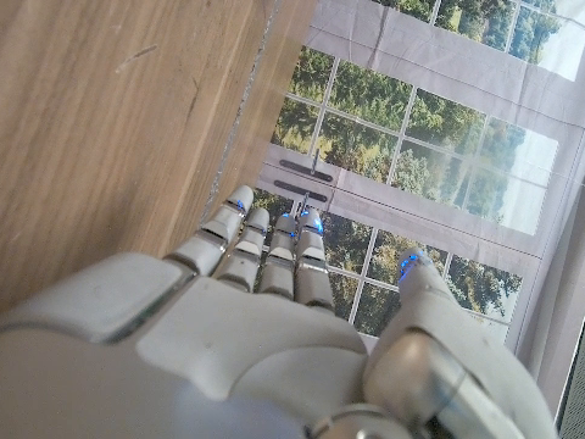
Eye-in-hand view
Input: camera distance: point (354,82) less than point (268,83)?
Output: No.
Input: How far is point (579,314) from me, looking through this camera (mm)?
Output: 587 mm.
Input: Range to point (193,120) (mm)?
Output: 259 mm.
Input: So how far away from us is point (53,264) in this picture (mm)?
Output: 161 mm.
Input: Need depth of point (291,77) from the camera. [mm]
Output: 643 mm.
